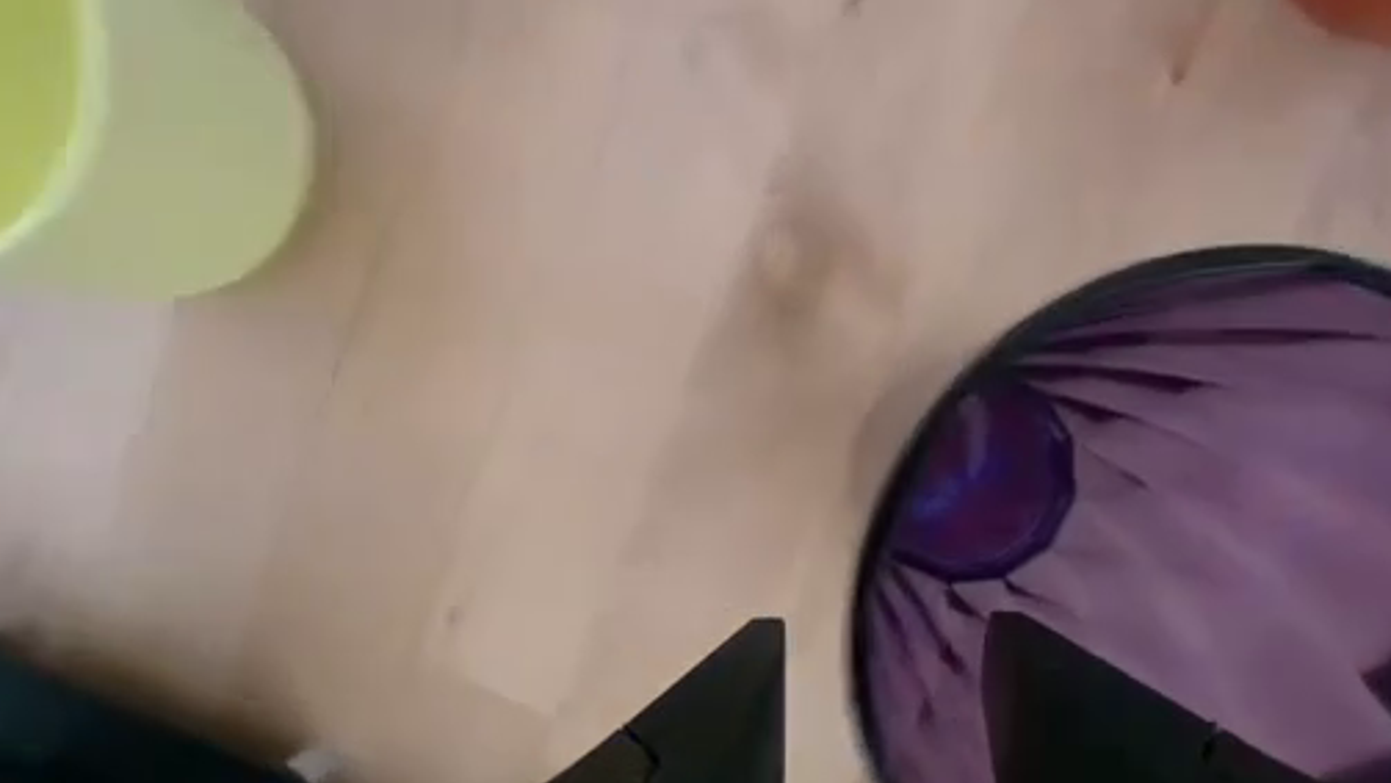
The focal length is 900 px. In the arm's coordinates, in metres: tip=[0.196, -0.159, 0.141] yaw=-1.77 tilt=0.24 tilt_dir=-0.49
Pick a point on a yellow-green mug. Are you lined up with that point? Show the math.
Yellow-green mug: pixel (100, 128)
Going straight down, the gripper lands at: (785, 506)
Offset right in the picture ≈ -0.121 m
Offset up in the picture ≈ 0.078 m
Picture right, in the arm's axes = (cos(yaw), sin(yaw)) = (cos(-1.77), sin(-1.77)) = (-0.198, -0.980)
Picture up, in the arm's axes = (-sin(yaw), cos(yaw)) = (0.980, -0.198)
Move = offset right × picture right + offset up × picture up = -0.121 × (-0.198, -0.980) + 0.078 × (0.980, -0.198) = (0.100, 0.103) m
Goal = tip + move = (0.196, -0.159) + (0.100, 0.103) = (0.296, -0.056) m
Distance to move = √(0.100² + 0.103²) = 0.144 m
Lined up (within 0.02 m)? 0.144 ≥ 0.02, so no
